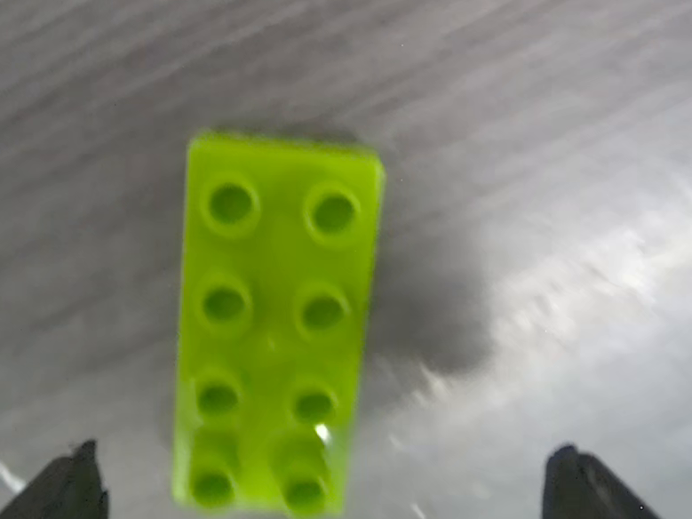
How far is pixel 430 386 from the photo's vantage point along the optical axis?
121 millimetres

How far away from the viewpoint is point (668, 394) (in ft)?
0.413

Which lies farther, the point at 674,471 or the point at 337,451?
the point at 674,471

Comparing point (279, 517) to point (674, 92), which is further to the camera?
point (279, 517)

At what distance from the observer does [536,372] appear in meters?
0.122

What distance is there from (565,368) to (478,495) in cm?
3.0

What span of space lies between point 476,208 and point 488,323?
2.2 cm

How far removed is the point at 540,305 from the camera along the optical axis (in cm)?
11.7

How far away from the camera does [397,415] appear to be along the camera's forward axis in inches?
4.82

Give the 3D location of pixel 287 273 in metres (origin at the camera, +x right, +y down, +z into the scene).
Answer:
(-0.010, 0.001, 0.097)

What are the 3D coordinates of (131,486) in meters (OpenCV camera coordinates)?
(-0.043, 0.041, 0.124)

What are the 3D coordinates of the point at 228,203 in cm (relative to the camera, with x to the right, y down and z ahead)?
(-1.8, -0.9, 9.2)

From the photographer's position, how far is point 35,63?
93 millimetres

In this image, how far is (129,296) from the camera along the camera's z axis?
0.110 metres

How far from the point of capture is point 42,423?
11.7 cm

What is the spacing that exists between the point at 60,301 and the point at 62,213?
0.052ft

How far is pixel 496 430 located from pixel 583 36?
0.072 metres

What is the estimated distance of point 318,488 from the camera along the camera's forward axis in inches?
4.38

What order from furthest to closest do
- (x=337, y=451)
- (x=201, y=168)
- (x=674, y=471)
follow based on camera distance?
(x=674, y=471), (x=337, y=451), (x=201, y=168)

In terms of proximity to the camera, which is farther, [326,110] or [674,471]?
[674,471]

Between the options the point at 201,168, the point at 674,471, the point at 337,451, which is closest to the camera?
the point at 201,168

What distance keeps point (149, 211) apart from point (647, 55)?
3.55 inches

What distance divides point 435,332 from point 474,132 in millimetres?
36
